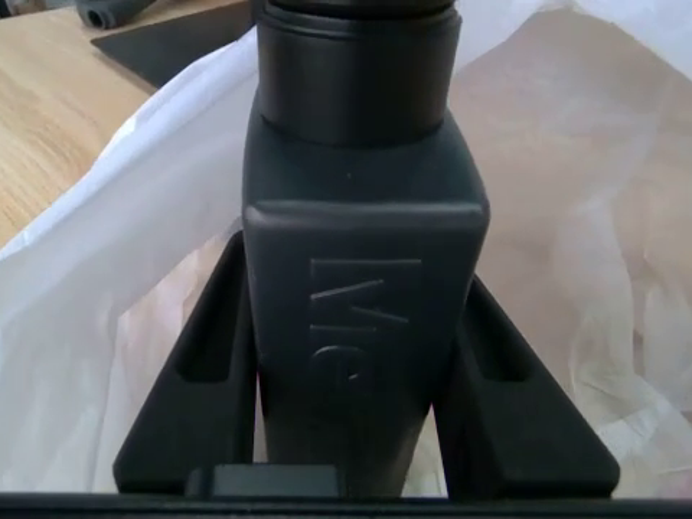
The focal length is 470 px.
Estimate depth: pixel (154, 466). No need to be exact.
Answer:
around 6 cm
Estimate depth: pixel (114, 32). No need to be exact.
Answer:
around 43 cm
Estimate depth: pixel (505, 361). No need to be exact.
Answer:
around 9 cm
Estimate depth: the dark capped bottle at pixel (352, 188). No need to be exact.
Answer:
around 6 cm
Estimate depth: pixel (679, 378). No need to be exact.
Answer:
around 15 cm
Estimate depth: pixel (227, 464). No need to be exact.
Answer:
around 6 cm
